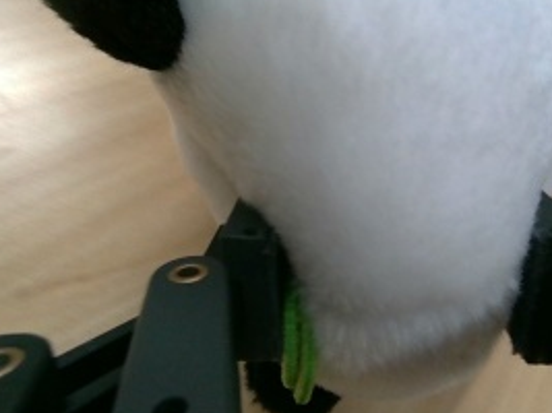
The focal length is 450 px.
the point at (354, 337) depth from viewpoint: 8.2 cm
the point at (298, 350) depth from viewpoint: 8.6 cm
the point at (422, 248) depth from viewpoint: 7.0 cm
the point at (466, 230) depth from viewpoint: 6.9 cm
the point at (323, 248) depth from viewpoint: 7.7 cm
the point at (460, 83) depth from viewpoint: 6.9 cm
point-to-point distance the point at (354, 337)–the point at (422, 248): 2.3 cm
